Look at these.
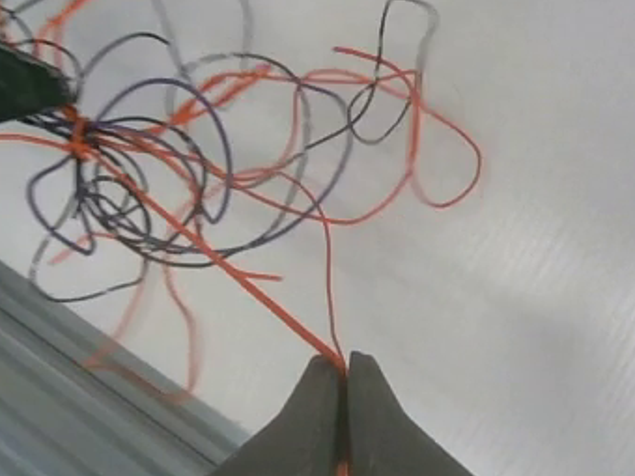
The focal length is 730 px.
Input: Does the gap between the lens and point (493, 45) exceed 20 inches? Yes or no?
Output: no
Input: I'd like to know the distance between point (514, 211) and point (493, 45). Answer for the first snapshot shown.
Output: about 3.5 inches
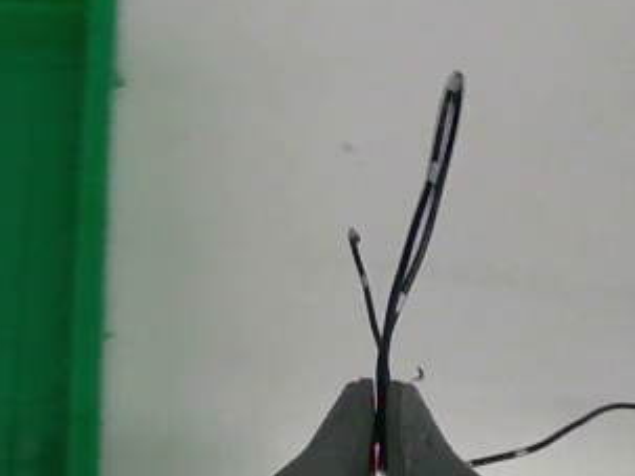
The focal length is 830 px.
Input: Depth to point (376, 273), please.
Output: about 15.9 inches
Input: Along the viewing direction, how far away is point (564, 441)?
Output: about 15.2 inches
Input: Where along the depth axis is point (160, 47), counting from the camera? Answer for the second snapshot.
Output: about 17.0 inches
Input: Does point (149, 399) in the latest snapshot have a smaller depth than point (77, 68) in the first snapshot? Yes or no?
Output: yes
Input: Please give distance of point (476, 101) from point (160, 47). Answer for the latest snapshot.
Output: about 6.5 inches
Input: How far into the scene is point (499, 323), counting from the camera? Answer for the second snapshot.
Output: about 15.8 inches
